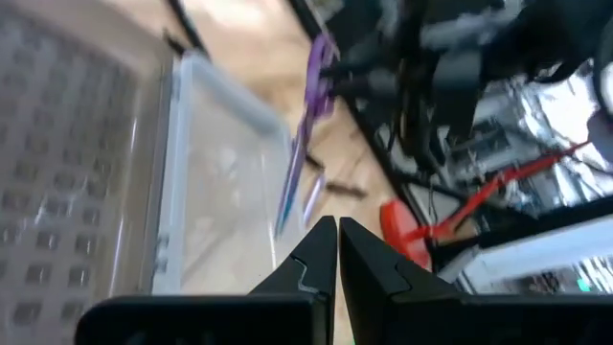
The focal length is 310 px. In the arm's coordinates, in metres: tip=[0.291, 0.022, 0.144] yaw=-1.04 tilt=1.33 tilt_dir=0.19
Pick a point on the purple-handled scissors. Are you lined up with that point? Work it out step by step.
Purple-handled scissors: pixel (318, 101)
Going straight down, the gripper lands at: (120, 319)
Gap right in the picture ≈ 0.047 m
Gap up in the picture ≈ 0.189 m
Picture right, in the arm's axes = (cos(yaw), sin(yaw)) = (cos(-1.04), sin(-1.04)) = (0.506, -0.862)
Picture up, in the arm's axes = (-sin(yaw), cos(yaw)) = (0.862, 0.506)
Move = gap right · picture right + gap up · picture up = 0.047 · (0.506, -0.862) + 0.189 · (0.862, 0.506) = (0.187, 0.055) m
Goal = tip + move = (0.291, 0.022) + (0.187, 0.055) = (0.478, 0.077) m
Distance to move = √(0.187² + 0.055²) = 0.195 m
Lined up (within 0.02 m)? 0.195 ≥ 0.02, so no
